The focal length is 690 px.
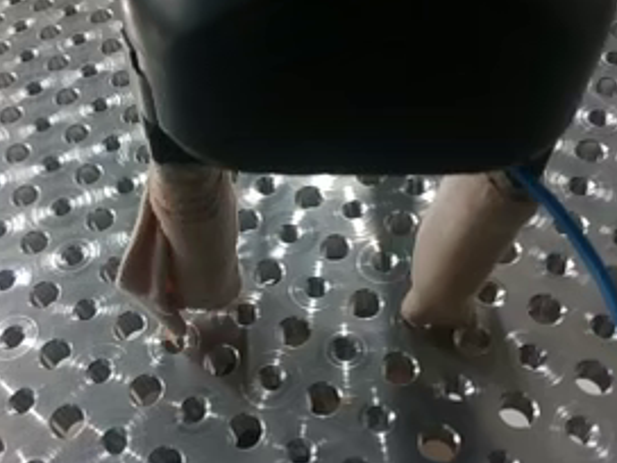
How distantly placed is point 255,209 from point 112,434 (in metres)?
0.074

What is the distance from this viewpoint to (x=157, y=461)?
0.527 ft

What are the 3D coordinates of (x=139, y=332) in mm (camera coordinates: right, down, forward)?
(-45, 27, 182)

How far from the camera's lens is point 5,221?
20.9 centimetres

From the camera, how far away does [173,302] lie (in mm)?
154

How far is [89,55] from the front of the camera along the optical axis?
0.833 feet

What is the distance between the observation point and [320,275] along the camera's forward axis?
186 mm

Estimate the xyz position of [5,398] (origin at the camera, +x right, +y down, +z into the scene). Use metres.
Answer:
(-0.077, 0.043, 0.174)

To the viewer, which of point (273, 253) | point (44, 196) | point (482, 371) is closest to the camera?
point (482, 371)

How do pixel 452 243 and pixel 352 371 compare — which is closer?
pixel 452 243

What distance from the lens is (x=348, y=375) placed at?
16.8 centimetres

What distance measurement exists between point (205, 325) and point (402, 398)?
0.054 metres

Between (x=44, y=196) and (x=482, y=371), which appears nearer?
(x=482, y=371)

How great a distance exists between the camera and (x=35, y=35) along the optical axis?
264 millimetres

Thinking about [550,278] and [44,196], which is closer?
[550,278]

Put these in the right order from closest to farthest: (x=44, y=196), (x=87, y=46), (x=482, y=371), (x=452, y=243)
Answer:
1. (x=452, y=243)
2. (x=482, y=371)
3. (x=44, y=196)
4. (x=87, y=46)

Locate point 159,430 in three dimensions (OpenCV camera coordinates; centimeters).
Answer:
(-3.6, 4.8, 16.5)

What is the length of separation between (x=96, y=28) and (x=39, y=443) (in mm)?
163

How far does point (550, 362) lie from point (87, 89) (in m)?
0.176

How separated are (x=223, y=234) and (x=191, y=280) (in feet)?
0.050

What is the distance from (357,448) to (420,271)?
0.043 m

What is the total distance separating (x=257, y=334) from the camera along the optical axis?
0.177 m

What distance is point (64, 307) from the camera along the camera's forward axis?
0.189m
